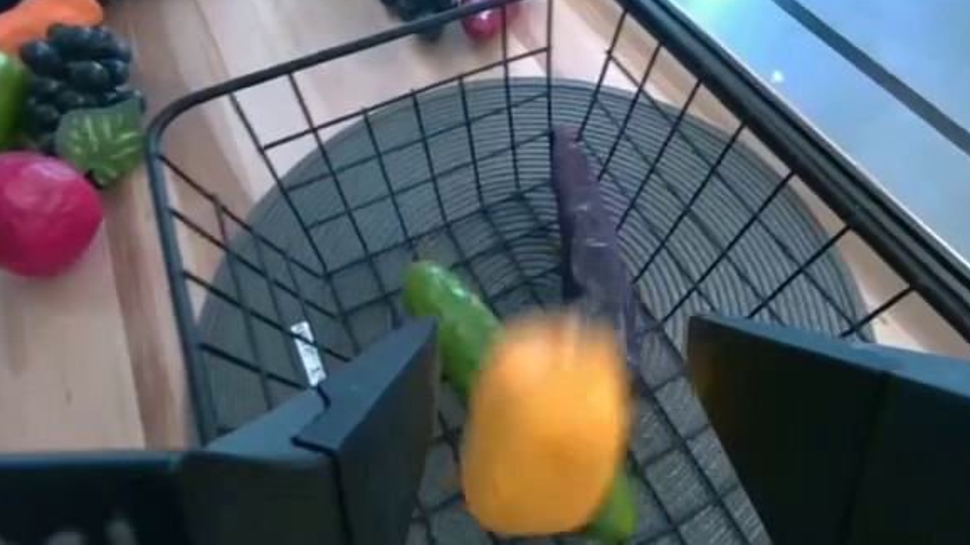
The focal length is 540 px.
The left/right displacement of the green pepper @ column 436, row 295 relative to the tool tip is 1.9 inches to the left.
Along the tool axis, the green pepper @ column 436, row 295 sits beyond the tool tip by 5.6 inches.
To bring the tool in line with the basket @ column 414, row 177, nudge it left.
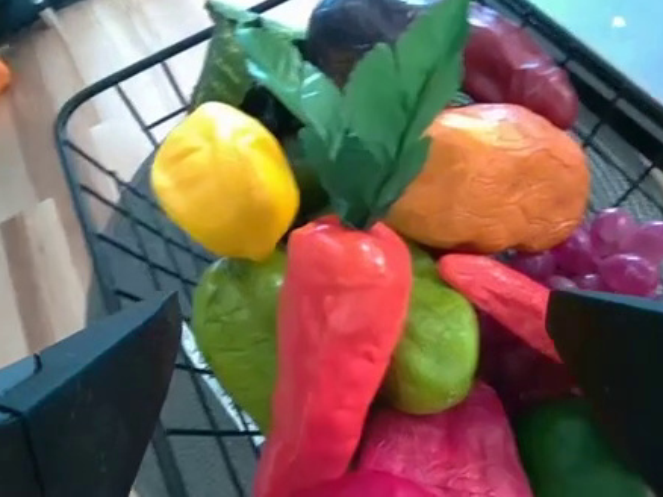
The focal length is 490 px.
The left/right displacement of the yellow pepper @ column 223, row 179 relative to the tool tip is 1.8 inches to the left.
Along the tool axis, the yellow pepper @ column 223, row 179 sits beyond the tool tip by 2.9 inches.
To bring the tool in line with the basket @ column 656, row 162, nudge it right.
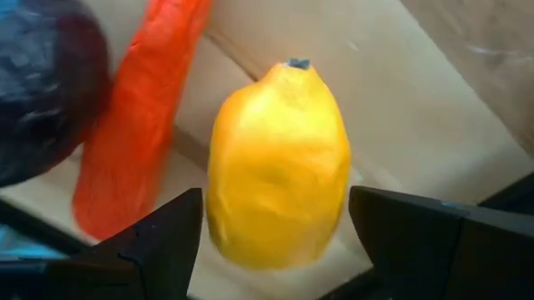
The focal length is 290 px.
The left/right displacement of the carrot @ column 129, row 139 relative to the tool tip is 2.0 inches to the left.
